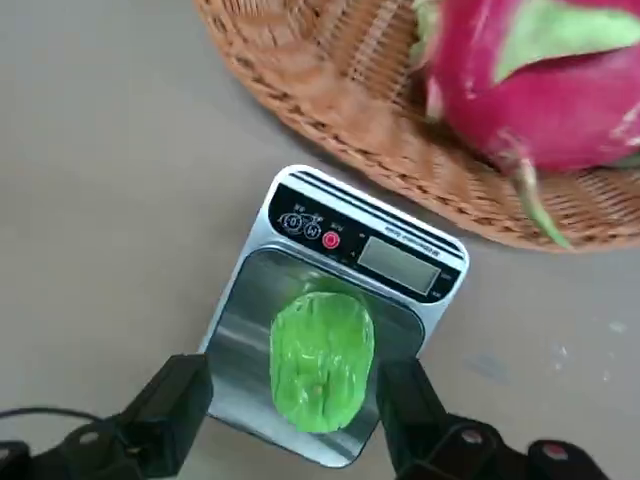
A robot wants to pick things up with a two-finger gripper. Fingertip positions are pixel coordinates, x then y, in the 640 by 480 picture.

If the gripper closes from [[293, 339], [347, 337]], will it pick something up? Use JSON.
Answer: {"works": false, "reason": "too_narrow"}

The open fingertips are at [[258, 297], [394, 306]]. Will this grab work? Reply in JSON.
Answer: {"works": false, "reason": "slips"}

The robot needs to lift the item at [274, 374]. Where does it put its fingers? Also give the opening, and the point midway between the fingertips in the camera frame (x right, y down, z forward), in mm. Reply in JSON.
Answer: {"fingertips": [[254, 346], [386, 364]], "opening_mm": 79, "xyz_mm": [-2, 66, 229]}

